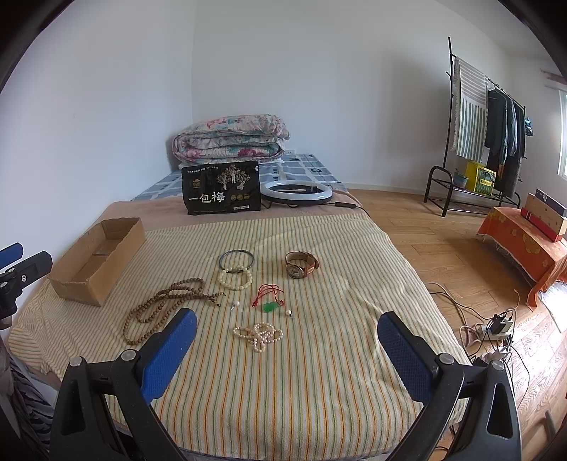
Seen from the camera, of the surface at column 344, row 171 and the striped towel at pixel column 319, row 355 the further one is the surface at column 344, row 171.
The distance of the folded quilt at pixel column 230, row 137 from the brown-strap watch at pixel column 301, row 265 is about 1.120 m.
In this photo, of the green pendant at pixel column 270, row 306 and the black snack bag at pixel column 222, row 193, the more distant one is the black snack bag.
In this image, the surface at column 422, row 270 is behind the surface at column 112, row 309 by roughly 0.618 m.
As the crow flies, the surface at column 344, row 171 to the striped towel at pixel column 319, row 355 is 1.837 m.
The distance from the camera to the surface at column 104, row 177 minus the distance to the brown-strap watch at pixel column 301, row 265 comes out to 0.216 m.
